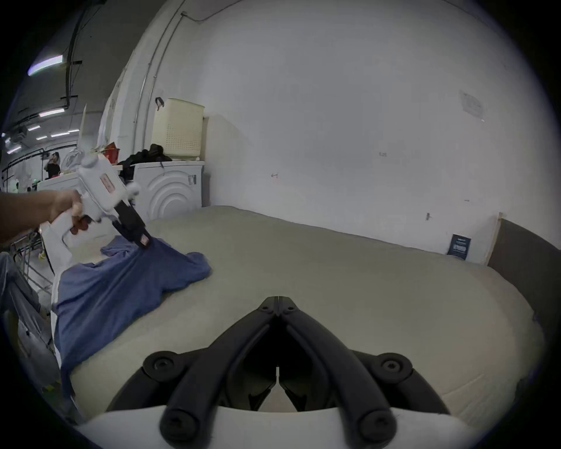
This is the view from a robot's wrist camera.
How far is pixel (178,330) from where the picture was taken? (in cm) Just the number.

23.2

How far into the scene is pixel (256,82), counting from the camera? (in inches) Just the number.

36.3

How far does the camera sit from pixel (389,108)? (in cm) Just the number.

64.3

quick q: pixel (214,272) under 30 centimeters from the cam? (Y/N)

N

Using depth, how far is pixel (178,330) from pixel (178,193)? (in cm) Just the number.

104.2

